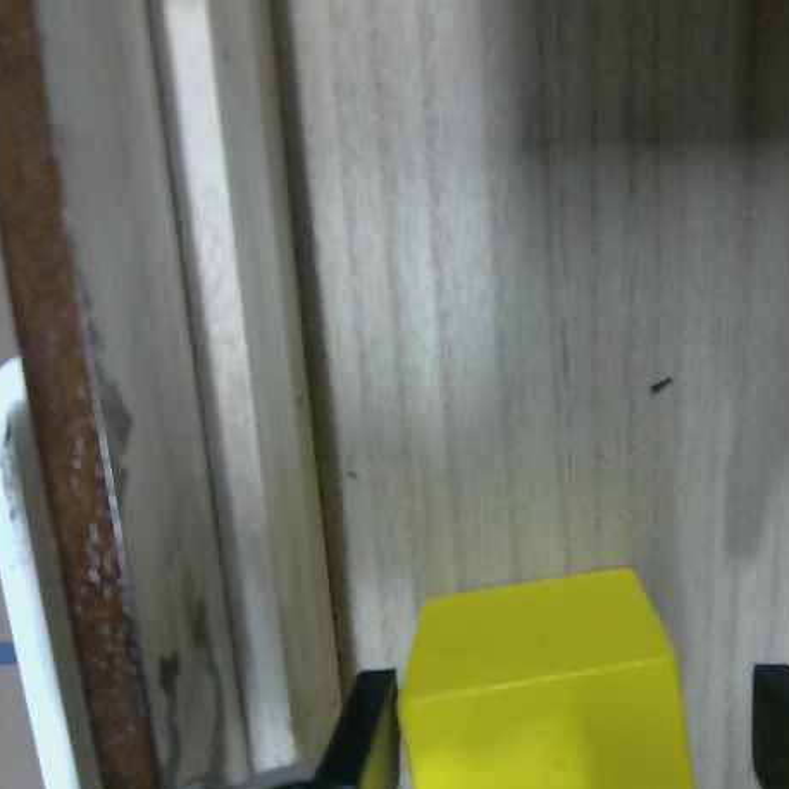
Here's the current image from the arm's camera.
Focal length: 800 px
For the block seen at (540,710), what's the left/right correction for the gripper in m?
left: 0.008 meters
